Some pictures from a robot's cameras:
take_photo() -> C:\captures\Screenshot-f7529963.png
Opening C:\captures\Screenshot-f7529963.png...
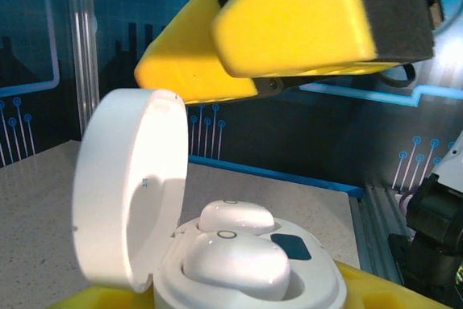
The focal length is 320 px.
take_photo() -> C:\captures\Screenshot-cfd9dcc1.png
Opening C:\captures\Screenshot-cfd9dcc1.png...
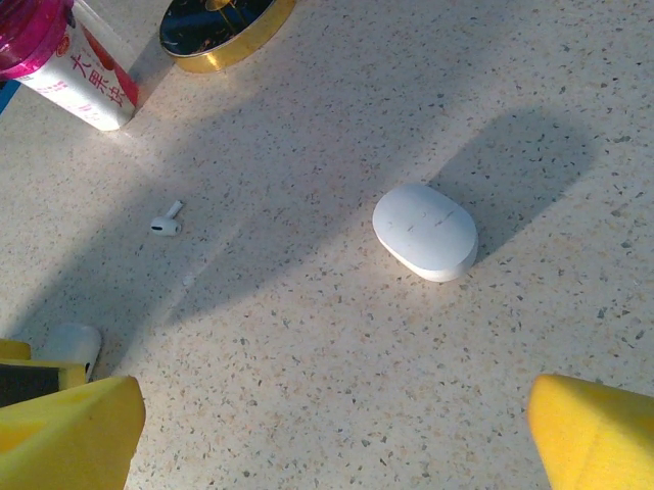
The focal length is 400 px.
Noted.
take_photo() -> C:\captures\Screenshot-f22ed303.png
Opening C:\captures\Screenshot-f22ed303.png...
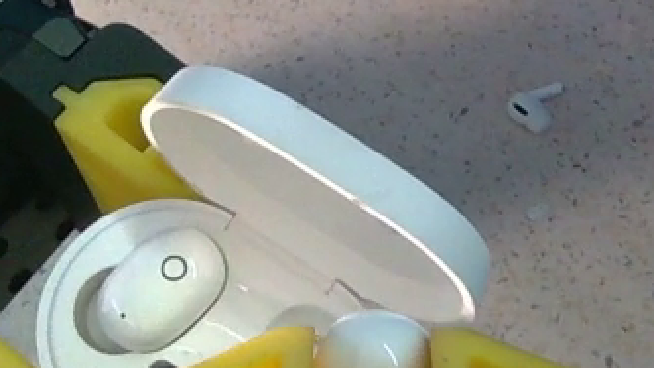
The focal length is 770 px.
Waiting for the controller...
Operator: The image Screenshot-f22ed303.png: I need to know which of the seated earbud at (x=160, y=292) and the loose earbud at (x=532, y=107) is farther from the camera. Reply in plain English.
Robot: Comparing how far the seated earbud at (x=160, y=292) and the loose earbud at (x=532, y=107) are from the camera, the farther is the loose earbud.
